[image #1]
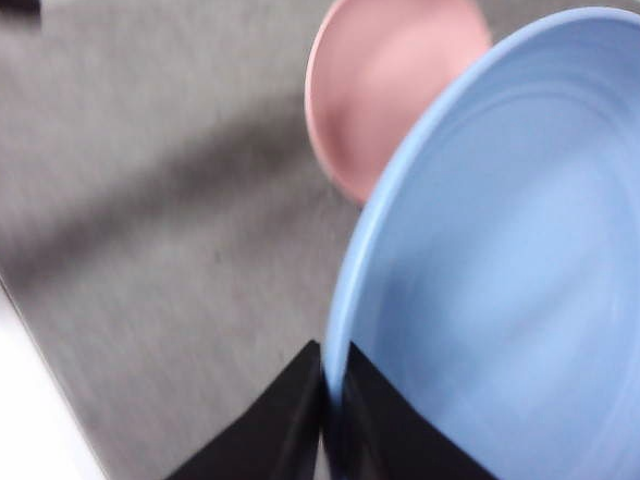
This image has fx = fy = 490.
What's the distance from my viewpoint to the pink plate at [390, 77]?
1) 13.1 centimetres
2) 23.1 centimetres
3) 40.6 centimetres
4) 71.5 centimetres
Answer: 3) 40.6 centimetres
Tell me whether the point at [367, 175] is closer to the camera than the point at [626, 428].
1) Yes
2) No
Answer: 2) No
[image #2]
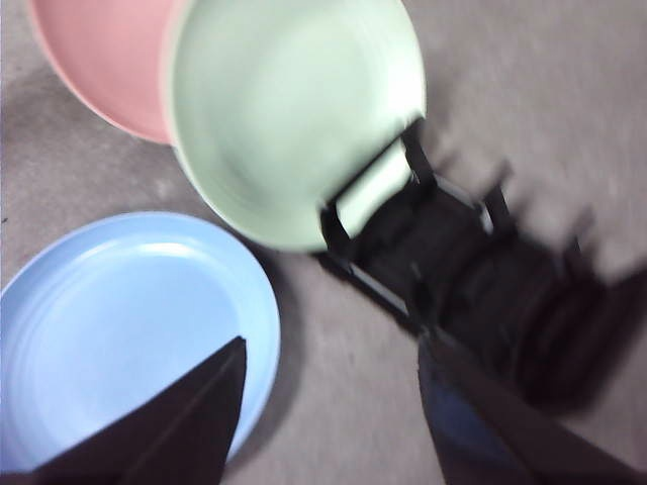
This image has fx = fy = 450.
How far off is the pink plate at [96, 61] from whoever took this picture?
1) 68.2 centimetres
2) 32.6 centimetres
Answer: 2) 32.6 centimetres
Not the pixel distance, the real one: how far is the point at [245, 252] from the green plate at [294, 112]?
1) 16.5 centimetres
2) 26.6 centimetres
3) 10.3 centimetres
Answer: 3) 10.3 centimetres
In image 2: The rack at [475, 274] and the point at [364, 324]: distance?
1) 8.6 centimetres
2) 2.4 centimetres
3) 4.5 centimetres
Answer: 1) 8.6 centimetres
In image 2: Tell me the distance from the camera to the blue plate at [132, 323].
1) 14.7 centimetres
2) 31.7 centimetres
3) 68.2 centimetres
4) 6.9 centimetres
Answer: 2) 31.7 centimetres
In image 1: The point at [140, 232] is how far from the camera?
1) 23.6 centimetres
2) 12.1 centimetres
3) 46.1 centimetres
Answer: 3) 46.1 centimetres
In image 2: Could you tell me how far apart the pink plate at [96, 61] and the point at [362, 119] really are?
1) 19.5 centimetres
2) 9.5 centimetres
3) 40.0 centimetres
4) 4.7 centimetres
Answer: 1) 19.5 centimetres
